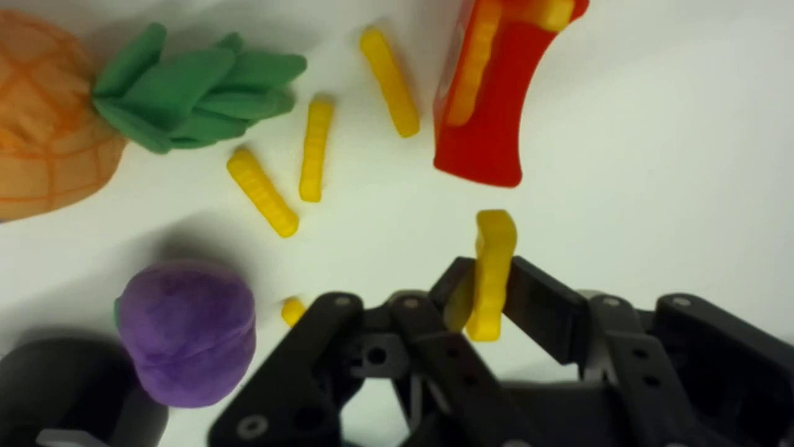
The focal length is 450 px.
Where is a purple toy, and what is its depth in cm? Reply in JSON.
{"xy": [189, 335], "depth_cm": 22.3}
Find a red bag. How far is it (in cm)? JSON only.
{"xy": [490, 137], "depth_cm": 18.7}
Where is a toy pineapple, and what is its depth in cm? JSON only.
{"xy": [56, 123], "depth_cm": 16.5}
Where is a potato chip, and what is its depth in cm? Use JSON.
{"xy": [494, 239], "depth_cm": 14.7}
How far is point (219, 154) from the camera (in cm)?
23.8
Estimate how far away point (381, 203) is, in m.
0.261
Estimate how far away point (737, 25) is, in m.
0.224
